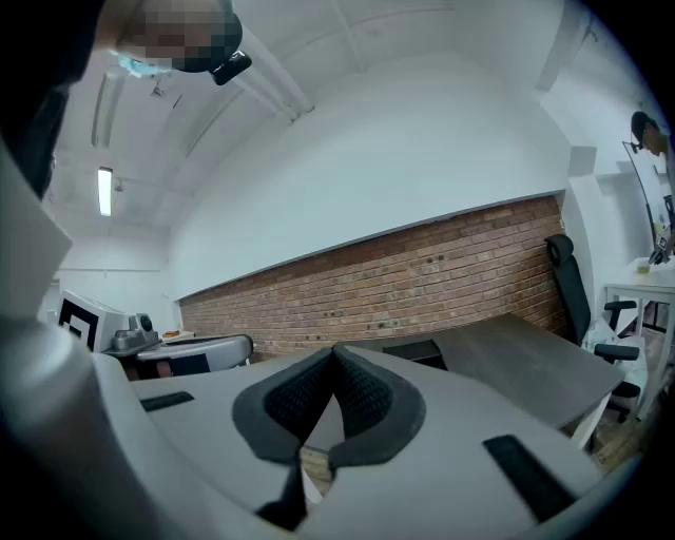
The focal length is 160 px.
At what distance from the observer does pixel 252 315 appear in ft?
4.814

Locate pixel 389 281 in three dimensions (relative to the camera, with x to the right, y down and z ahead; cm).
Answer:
(33.3, 8.6, 96.4)

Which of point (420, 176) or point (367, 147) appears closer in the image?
point (420, 176)

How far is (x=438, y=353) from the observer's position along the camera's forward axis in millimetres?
505

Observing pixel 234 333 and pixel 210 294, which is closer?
pixel 234 333

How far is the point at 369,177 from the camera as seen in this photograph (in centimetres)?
89.3

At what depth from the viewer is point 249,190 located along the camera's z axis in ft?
4.394

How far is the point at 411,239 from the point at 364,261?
0.328 meters

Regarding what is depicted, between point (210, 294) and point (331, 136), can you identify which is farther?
point (210, 294)

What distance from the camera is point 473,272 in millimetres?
751

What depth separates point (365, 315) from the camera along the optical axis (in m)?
1.021

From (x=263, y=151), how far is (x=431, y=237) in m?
1.681

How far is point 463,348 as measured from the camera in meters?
0.559

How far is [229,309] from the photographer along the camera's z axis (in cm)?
164.8

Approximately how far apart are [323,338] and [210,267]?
1565 mm

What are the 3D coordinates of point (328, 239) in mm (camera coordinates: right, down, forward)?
(-49, -173, 999)

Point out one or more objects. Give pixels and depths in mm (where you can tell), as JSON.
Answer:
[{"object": "table", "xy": [527, 369]}, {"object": "container", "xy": [412, 351], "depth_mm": 584}]

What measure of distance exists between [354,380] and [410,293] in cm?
94.4
